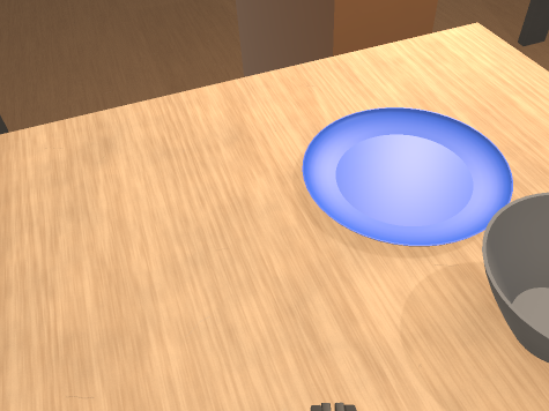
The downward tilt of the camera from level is 46 degrees.
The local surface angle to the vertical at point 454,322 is 90 degrees.
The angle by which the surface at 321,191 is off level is 18 degrees.
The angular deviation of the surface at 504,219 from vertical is 21 degrees.
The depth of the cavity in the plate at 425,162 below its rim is 1.1 cm.
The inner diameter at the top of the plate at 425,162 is 17.3 cm.
